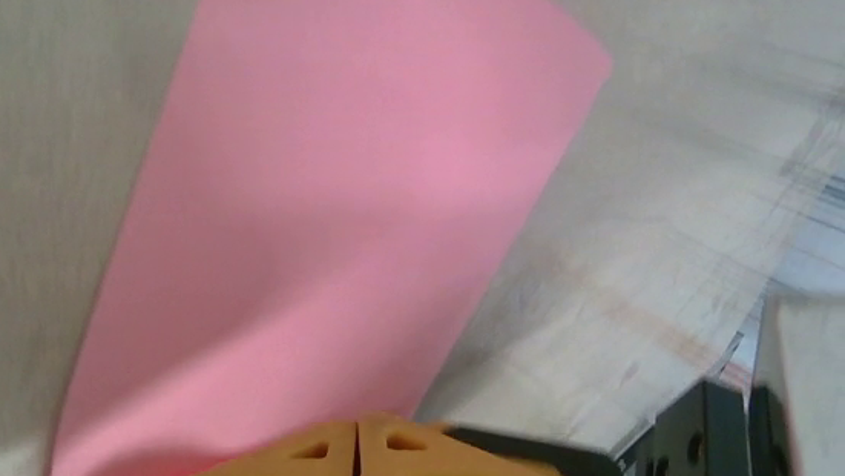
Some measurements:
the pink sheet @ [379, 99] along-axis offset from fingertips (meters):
0.028
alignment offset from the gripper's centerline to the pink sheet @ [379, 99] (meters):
right by 0.004 and up by 0.047
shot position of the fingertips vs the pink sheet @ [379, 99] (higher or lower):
lower
